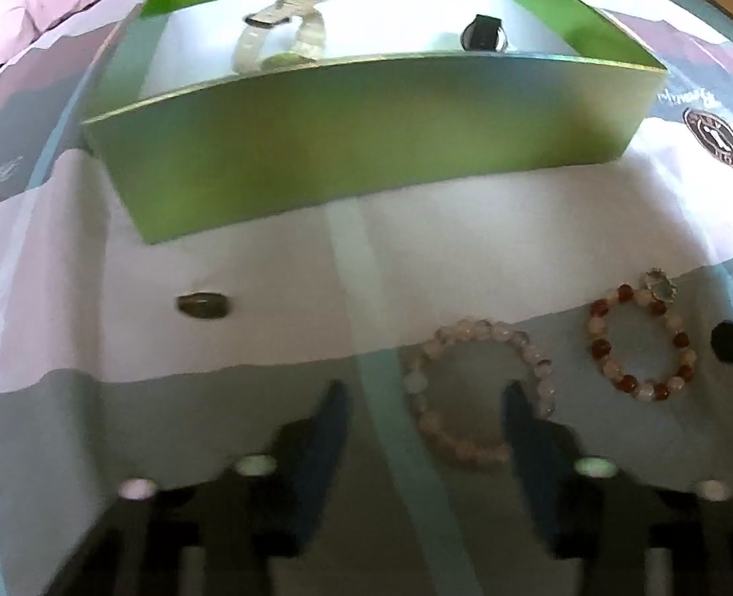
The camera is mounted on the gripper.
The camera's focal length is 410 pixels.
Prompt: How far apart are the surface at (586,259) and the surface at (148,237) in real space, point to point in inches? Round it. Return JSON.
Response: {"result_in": 8}

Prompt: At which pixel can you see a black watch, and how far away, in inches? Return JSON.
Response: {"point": [484, 34], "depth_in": 8}

